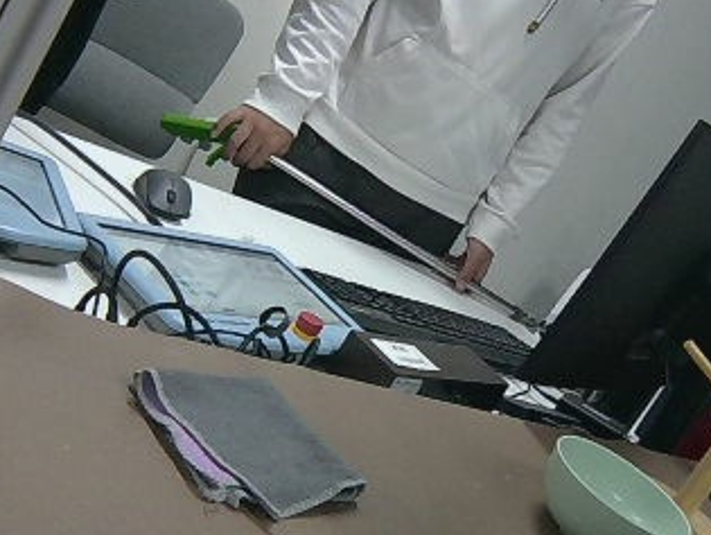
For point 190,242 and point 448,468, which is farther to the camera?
point 190,242

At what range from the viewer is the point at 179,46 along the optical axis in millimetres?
2595

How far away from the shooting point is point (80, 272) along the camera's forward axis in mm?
1074

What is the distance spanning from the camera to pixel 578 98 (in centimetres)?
180.1

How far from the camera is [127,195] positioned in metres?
1.301

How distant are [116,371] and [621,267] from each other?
55.6 centimetres

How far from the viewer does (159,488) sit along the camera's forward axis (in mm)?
601

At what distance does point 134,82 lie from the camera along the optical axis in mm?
2551

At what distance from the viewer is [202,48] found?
261.8 cm

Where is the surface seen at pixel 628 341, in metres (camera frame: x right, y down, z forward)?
(0.310, 0.085, 1.169)

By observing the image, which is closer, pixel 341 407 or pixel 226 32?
pixel 341 407

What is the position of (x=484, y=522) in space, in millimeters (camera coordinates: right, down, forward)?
(97, 193, 785)

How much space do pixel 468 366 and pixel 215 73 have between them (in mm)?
1608

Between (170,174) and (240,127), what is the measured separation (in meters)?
0.237

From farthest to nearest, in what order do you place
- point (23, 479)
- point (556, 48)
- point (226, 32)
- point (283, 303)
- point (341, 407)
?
point (226, 32)
point (556, 48)
point (283, 303)
point (341, 407)
point (23, 479)

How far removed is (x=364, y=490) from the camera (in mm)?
731

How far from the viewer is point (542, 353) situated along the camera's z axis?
3.475 ft

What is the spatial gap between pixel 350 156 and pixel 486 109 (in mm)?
235

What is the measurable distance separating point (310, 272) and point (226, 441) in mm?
742

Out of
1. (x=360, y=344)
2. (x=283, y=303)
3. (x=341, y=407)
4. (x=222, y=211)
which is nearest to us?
(x=341, y=407)

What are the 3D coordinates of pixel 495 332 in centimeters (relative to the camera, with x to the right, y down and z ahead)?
(21.5, 10.1, 160.3)

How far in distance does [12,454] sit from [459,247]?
4.460 feet

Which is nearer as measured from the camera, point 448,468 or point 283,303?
point 448,468
